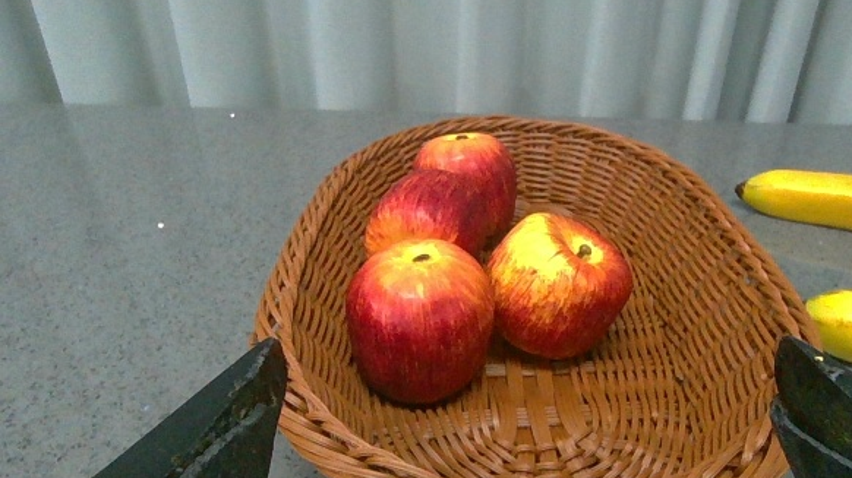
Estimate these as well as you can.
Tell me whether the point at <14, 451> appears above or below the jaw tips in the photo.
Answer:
below
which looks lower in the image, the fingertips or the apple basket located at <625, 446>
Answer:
the apple basket located at <625, 446>
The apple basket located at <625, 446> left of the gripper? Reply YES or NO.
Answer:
NO
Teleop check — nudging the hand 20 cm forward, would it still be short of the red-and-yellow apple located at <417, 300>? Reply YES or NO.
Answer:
NO
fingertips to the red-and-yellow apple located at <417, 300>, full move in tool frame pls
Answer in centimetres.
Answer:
left by 2.9, down by 7.7, forward by 11.4
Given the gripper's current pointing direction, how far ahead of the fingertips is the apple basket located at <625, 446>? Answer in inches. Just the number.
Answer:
3.5
